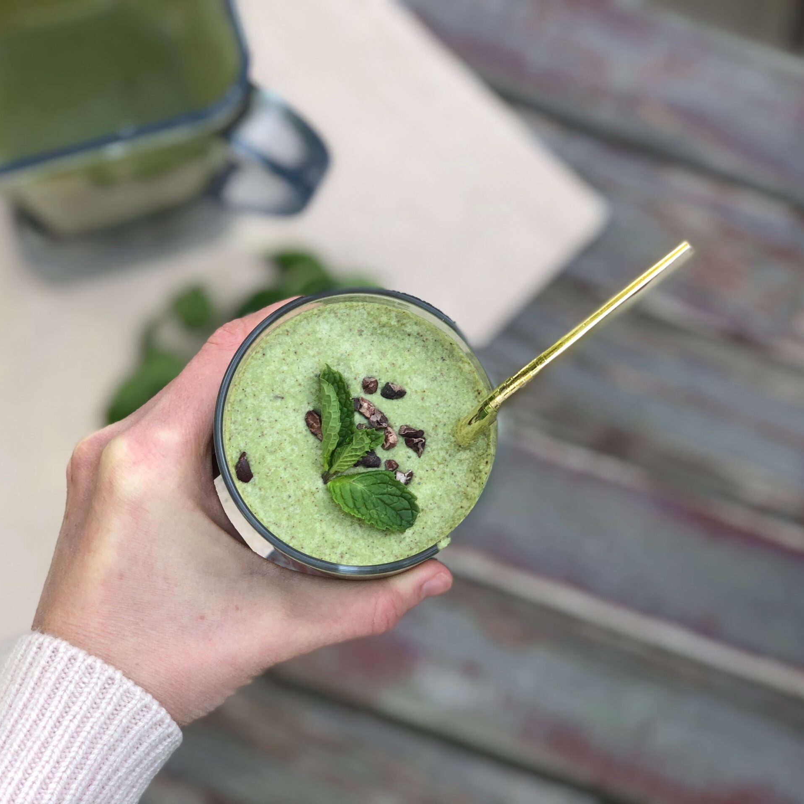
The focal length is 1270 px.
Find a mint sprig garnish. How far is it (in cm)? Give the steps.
Location: (348, 452)
Opposite edges: (318, 378), (391, 529)
Size in pixels = sqrt((391 - 318)**2 + (529 - 378)**2) = 168 px
True size ~ 4.9 cm
Depth = focal length * true size / size in pixels = 1270 * 4.9 / 168 = 37.0 cm
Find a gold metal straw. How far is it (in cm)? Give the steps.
Location: (563, 345)
Opposite edges: (455, 435), (689, 244)
Size in pixels = sqrt((689 - 455)**2 + (435 - 244)**2) = 302 px
True size ~ 8.3 cm
Depth = focal length * true size / size in pixels = 1270 * 8.3 / 302 = 34.9 cm
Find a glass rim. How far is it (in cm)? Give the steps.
Location: (226, 465)
Opposite edges: (309, 566), (316, 294)
Size in pixels = sqrt((316 - 309)**2 + (566 - 294)**2) = 272 px
True size ~ 7.9 cm
Depth = focal length * true size / size in pixels = 1270 * 7.9 / 272 = 36.9 cm
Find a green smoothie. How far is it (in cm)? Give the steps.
Location: (299, 449)
Opposite edges: (230, 385), (487, 473)
Size in pixels = sqrt((487 - 230)**2 + (473 - 385)**2) = 272 px
True size ~ 8.2 cm
Depth = focal length * true size / size in pixels = 1270 * 8.2 / 272 = 38.3 cm
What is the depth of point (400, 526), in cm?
36.9
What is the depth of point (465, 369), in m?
0.391
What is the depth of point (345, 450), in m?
0.370
